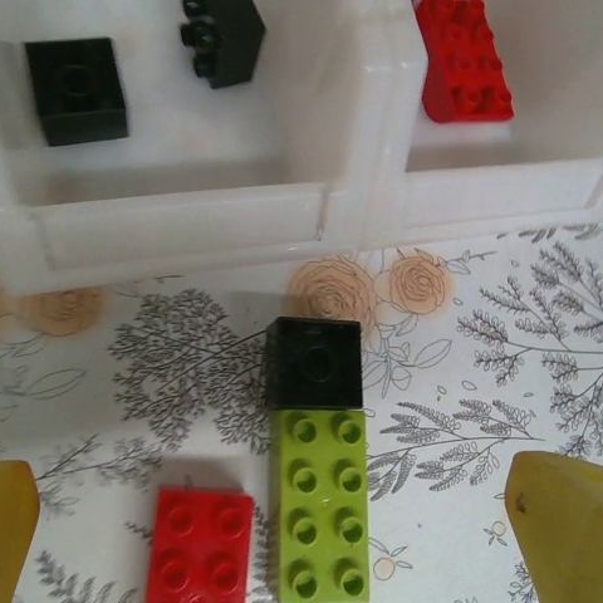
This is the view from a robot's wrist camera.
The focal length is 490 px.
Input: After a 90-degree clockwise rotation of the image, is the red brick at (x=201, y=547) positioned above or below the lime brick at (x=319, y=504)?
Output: above
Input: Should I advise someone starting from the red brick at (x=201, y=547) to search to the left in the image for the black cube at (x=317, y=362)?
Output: no
